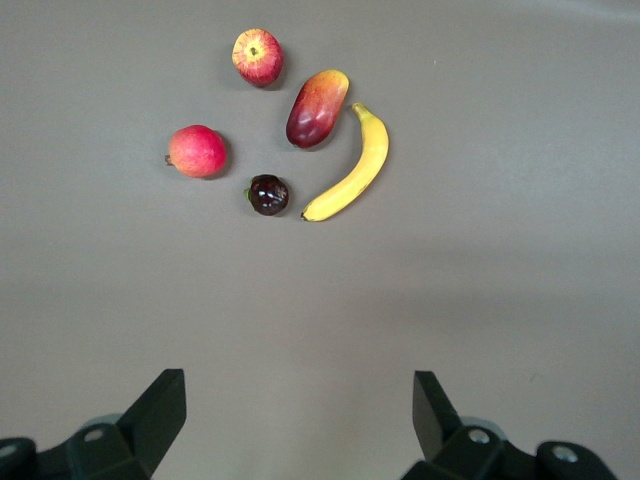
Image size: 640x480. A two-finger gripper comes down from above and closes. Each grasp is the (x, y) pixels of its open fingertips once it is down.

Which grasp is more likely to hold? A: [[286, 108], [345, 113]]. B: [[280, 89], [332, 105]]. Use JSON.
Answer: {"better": "A", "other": "finger_hits_object"}

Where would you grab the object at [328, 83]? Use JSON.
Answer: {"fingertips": [[290, 99], [343, 122]]}

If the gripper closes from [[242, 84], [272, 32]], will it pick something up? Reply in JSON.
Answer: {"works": true}

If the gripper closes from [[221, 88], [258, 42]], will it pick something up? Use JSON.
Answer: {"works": false, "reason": "finger_hits_object"}

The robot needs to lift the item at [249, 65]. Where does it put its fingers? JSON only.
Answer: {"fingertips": [[233, 76], [287, 45]]}

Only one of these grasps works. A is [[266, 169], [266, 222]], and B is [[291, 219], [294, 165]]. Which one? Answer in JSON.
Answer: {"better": "A", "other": "slips"}

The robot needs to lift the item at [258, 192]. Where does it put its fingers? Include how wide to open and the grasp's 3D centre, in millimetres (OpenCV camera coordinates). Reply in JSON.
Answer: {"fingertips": [[269, 222], [270, 169]], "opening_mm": 80, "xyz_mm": [-81, -74, 590]}

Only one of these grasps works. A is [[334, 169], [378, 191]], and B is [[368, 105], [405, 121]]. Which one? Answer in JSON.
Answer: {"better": "A", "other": "misses"}

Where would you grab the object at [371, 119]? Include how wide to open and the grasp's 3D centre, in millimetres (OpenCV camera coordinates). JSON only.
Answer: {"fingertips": [[343, 168], [377, 184]], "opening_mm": 57, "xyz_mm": [57, -104, 593]}

